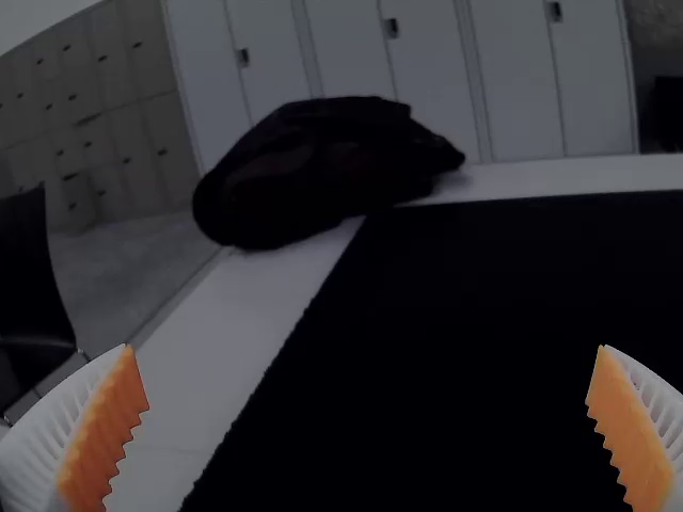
est. distance the spot at (x=245, y=111) to the spot at (x=186, y=116) (meters): 0.43
the spot at (x=575, y=74) distance from viewpoint (meters): 3.02
the spot at (x=272, y=28) depth value (meters): 3.21
Distance (the spot at (x=606, y=82), the spot at (x=254, y=110)) (meters): 2.13
the spot at (x=186, y=116) distance to camera (meters): 3.54
